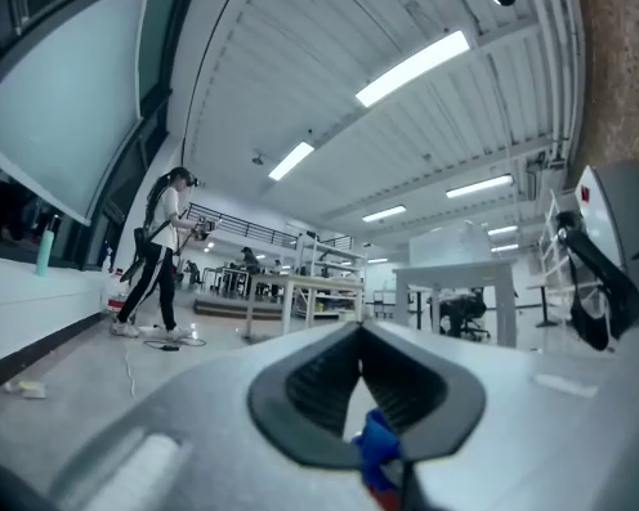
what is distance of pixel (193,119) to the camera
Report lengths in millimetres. 2234 millimetres
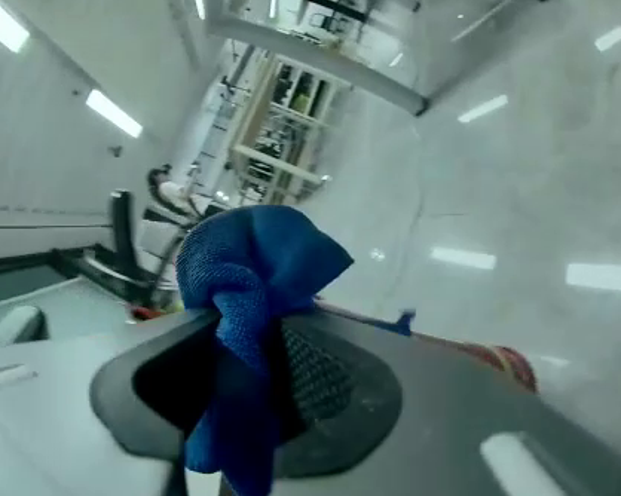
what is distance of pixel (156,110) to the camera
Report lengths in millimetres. 2783 millimetres
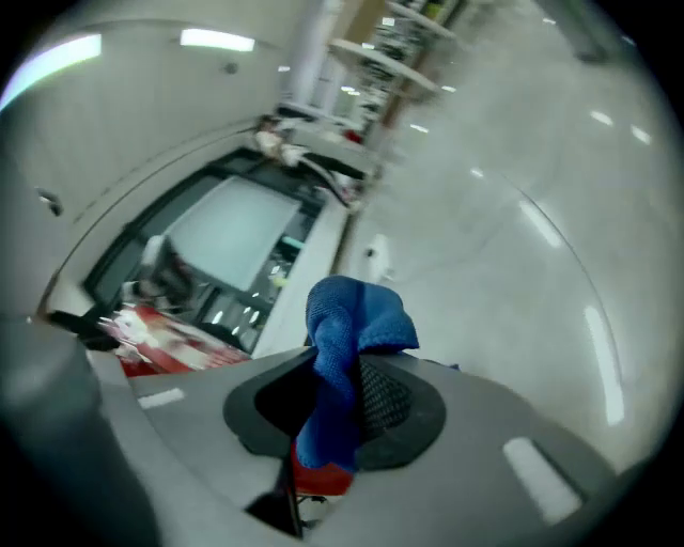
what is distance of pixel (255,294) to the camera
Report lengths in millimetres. 1437 millimetres
